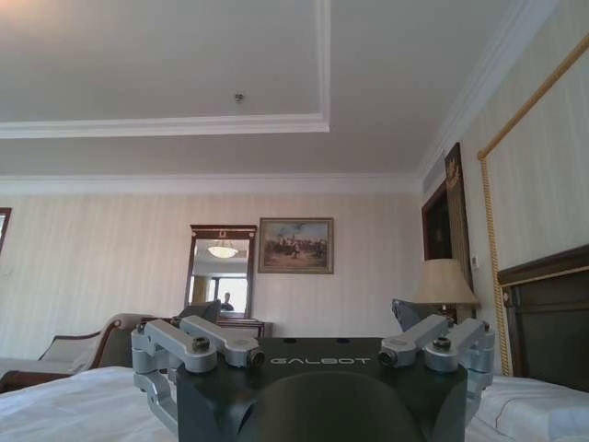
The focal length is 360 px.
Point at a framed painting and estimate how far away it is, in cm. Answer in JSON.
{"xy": [294, 245], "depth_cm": 381.7}
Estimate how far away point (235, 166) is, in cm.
384.3
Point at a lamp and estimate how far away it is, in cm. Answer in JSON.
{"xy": [446, 284], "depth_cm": 224.7}
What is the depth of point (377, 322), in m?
3.535
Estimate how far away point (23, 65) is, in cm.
256.7
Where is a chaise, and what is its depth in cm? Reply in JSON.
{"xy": [64, 352], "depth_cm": 363.4}
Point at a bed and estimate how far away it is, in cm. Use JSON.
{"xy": [75, 405], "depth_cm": 103.8}
